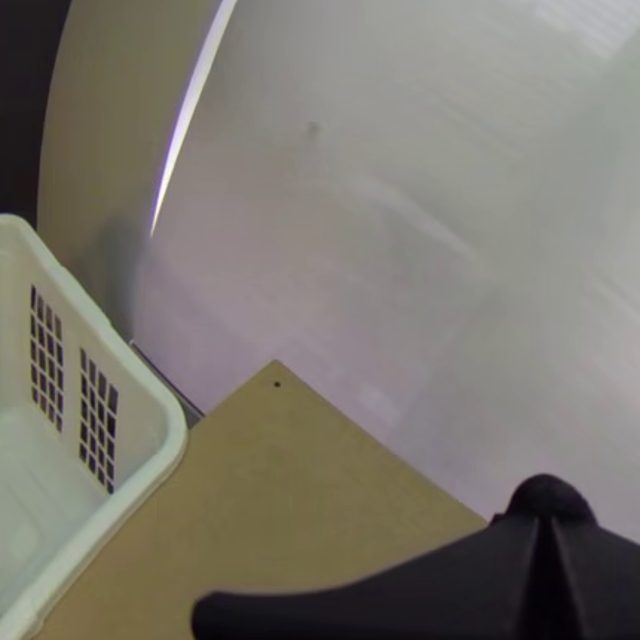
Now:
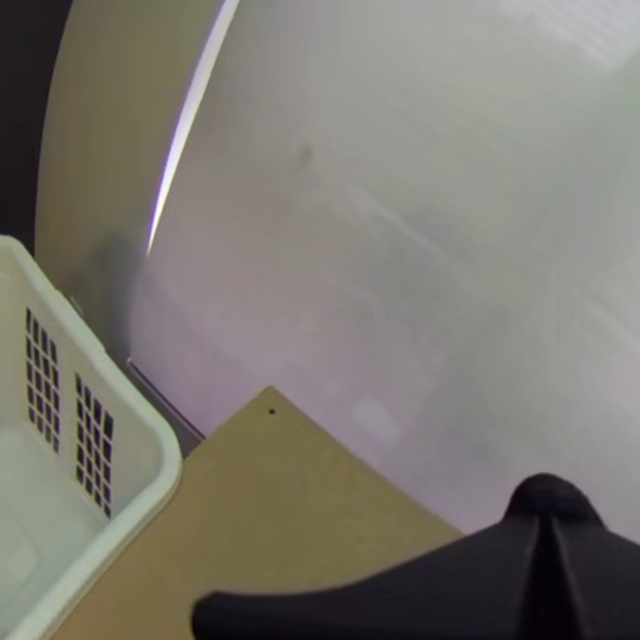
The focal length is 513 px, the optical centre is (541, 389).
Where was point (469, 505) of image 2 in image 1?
[472, 481]
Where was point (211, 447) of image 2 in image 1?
[216, 420]
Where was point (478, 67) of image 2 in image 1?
[486, 50]
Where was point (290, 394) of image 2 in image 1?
[295, 367]
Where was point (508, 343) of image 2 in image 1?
[511, 321]
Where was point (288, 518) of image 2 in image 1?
[291, 491]
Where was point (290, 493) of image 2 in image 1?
[293, 466]
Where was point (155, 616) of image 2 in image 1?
[157, 587]
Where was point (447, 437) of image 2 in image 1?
[449, 414]
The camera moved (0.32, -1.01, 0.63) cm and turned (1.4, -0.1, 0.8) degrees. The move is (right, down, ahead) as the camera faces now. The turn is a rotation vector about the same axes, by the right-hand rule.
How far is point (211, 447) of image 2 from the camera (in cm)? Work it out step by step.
Match in image 1: (216, 420)
Lens distortion: too large to triangulate
Depth ≈ 39.5 cm
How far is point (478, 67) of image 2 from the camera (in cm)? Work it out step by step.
Match in image 1: (486, 50)
Lens distortion: too large to triangulate
Depth ≈ 41.1 cm
